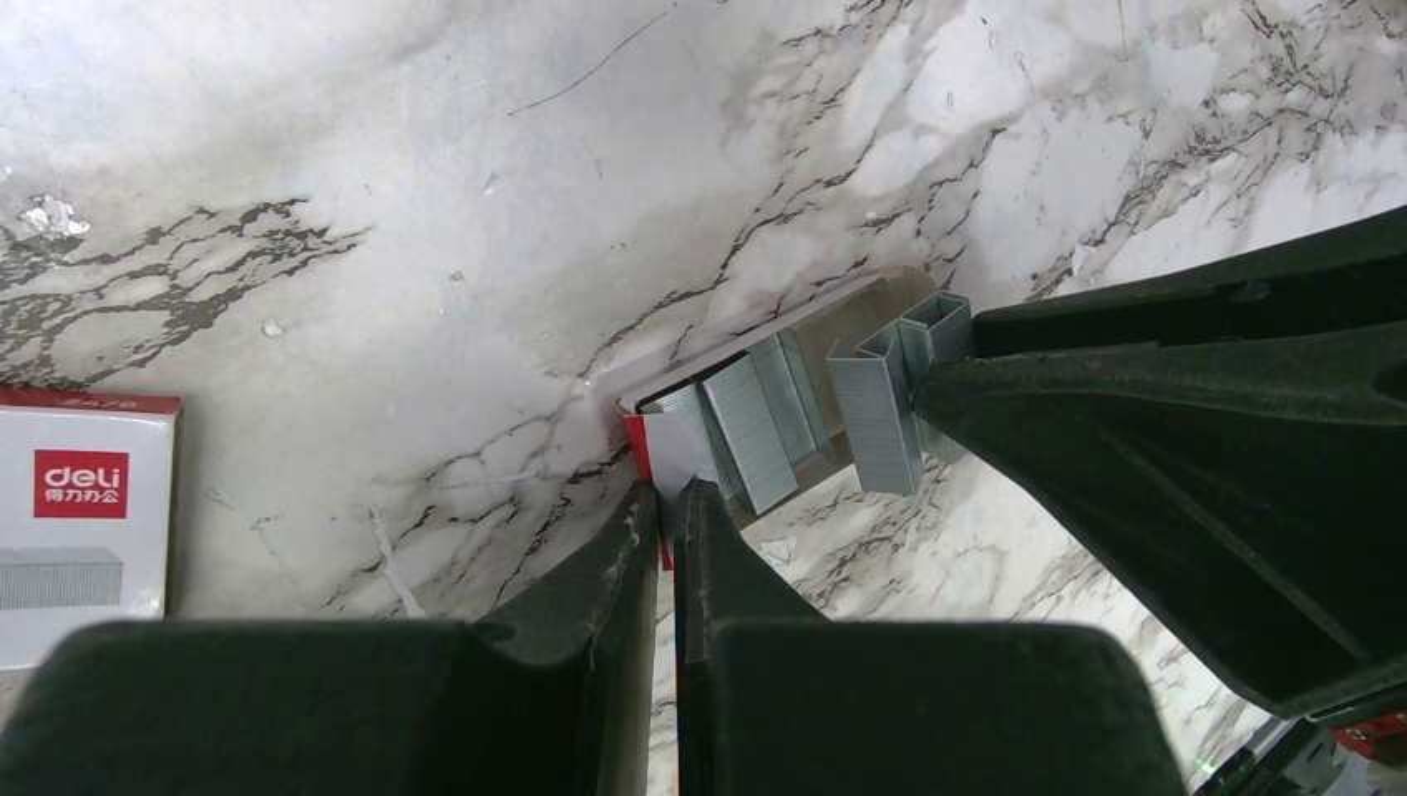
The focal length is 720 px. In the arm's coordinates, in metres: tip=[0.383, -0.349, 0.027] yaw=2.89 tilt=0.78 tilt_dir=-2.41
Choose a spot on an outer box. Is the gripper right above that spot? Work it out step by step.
Outer box: pixel (85, 443)
Going straight down, the gripper lands at: (656, 483)
Offset right in the picture ≈ -0.091 m
Offset up in the picture ≈ 0.025 m
Picture right, in the arm's axes = (cos(yaw), sin(yaw)) = (cos(2.89), sin(2.89)) = (-0.969, 0.249)
Picture up, in the arm's axes = (-sin(yaw), cos(yaw)) = (-0.249, -0.969)
Move = offset right × picture right + offset up × picture up = -0.091 × (-0.969, 0.249) + 0.025 × (-0.249, -0.969) = (0.082, -0.047) m
Goal = tip + move = (0.383, -0.349) + (0.082, -0.047) = (0.465, -0.396) m
Distance to move = √(0.082² + (-0.047)²) = 0.095 m
Lined up (within 0.02 m)? 0.095 ≥ 0.02, so no
